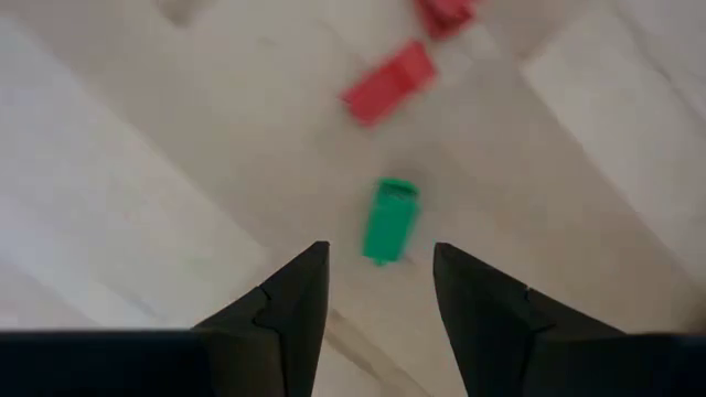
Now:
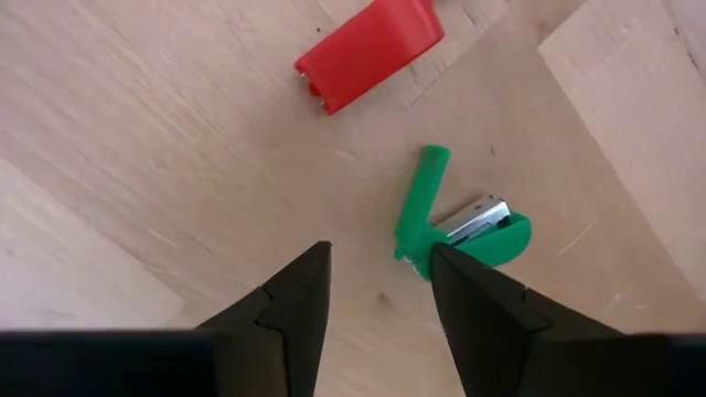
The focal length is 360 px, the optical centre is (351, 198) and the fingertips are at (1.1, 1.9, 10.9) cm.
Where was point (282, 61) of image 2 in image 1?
[333, 93]
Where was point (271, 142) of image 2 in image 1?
[324, 143]
